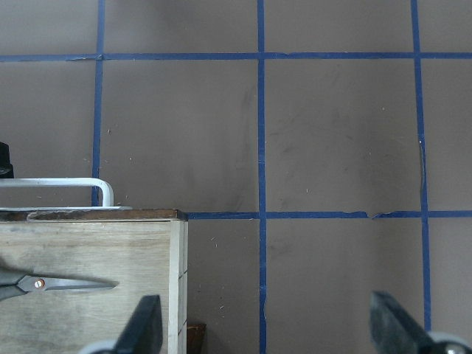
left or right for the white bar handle left
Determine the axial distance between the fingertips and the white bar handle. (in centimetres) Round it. ~20 cm
